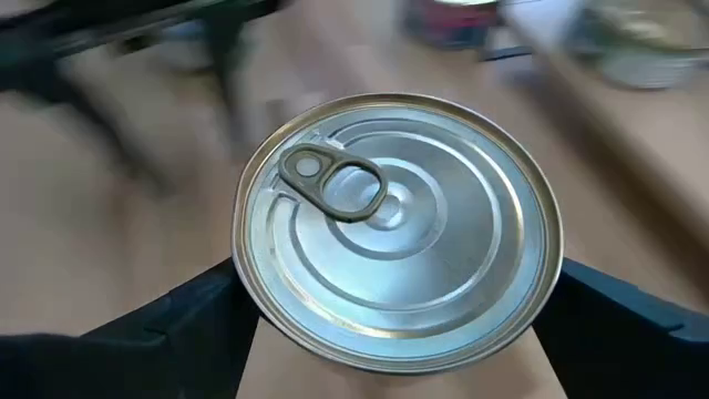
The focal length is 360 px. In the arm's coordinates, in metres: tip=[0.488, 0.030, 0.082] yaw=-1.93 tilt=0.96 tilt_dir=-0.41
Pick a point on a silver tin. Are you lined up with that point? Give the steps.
Silver tin: pixel (396, 226)
Spot straight below the gripper: (394, 260)
Gap right in the image ≈ -0.004 m
Gap up in the image ≈ -0.004 m
Image right, in the arm's axes = (cos(yaw), sin(yaw)) = (cos(-1.93), sin(-1.93)) = (-0.352, -0.936)
Image up, in the arm's axes = (-sin(yaw), cos(yaw)) = (0.936, -0.352)
Move = gap right · image right + gap up · image up = -0.004 · (-0.352, -0.936) + (-0.004) · (0.936, -0.352) = (-0.002, 0.005) m
Goal = tip + move = (0.488, 0.030) + (-0.002, 0.005) = (0.486, 0.035) m
Distance to move = √((-0.002)² + 0.005²) = 0.005 m
Lined up (within 0.02 m)? 0.005 < 0.02, so yes
